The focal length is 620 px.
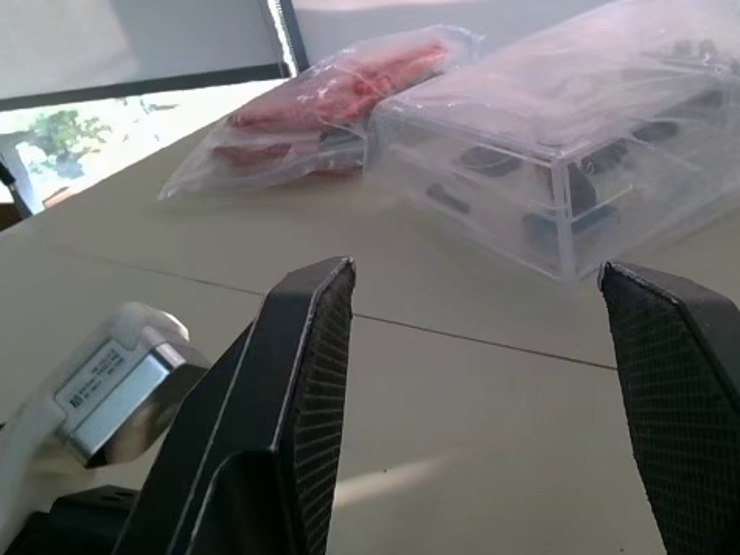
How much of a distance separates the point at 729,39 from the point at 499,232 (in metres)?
0.191

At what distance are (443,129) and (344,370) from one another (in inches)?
13.28

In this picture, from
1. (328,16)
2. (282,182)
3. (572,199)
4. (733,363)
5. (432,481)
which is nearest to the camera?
(733,363)

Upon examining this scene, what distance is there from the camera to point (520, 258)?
0.357 m

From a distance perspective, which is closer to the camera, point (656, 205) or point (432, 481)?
point (432, 481)

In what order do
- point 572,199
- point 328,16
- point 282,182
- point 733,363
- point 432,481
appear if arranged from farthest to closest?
point 328,16 → point 282,182 → point 572,199 → point 432,481 → point 733,363

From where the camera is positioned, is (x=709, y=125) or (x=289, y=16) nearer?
(x=709, y=125)

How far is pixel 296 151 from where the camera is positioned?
0.547 meters

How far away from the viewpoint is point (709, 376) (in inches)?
2.55

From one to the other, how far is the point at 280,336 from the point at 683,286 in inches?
2.10

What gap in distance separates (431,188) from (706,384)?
0.385m

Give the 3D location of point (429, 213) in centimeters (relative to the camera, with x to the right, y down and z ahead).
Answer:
(4.5, -4.8, 45.1)

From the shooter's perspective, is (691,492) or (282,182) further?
(282,182)

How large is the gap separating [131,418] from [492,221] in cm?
26.4

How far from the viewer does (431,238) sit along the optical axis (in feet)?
1.370

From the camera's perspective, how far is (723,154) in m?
0.348

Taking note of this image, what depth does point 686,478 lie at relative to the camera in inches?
2.76

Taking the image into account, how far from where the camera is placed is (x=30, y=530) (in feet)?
0.534

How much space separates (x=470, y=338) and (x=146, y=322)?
0.587 feet

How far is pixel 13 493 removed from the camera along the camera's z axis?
16.1 cm

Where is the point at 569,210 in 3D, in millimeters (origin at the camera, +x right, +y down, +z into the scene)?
(109, -36, 326)

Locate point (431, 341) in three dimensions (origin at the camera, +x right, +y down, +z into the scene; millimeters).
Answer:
(32, 33, 319)

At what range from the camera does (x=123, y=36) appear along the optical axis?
3.614 feet
